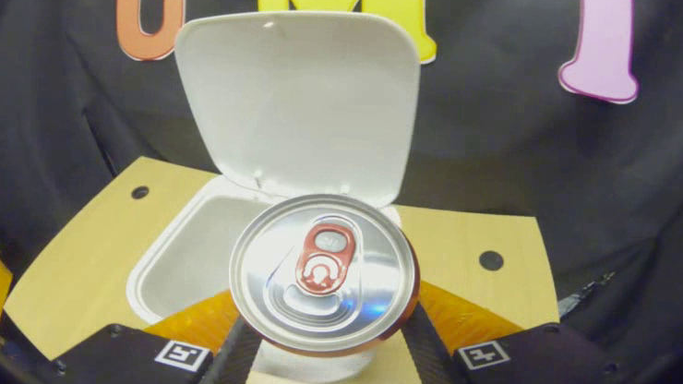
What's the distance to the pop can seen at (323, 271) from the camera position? 10.5 centimeters or so.
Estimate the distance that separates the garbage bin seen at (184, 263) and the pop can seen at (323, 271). That's roughly 21.1 centimeters.
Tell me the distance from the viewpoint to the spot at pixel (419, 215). It's about 62.8 centimeters away.
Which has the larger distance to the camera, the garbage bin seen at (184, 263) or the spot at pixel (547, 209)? It would be the spot at pixel (547, 209).
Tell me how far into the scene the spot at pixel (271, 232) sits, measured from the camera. Estimated at 11.3 centimeters.
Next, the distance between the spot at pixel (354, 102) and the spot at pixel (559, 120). Best guess: 42.7 centimeters.
